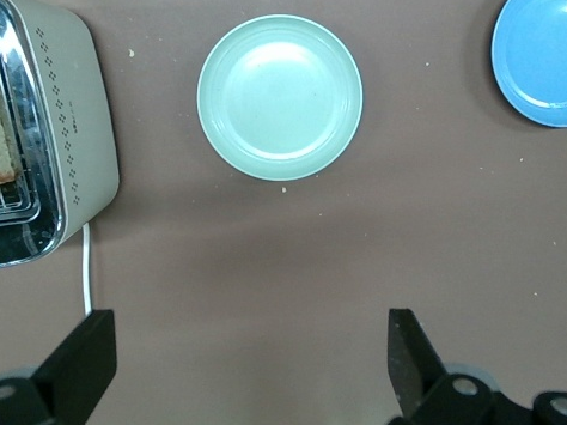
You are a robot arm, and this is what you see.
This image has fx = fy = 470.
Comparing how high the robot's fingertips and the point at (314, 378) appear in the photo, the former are higher.
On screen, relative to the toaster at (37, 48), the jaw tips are lower.
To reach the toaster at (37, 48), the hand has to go left.
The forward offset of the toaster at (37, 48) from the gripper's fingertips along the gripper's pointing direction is 25.2 centimetres.
